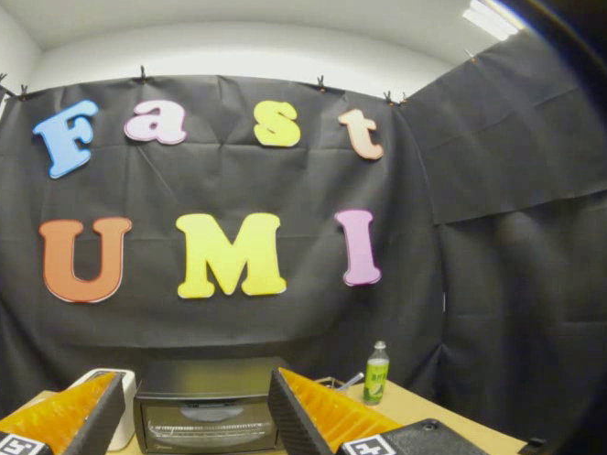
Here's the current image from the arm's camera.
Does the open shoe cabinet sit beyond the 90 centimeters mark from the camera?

not visible

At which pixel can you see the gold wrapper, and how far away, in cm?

no gold wrapper in this image

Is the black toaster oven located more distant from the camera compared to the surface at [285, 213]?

no

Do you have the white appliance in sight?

yes

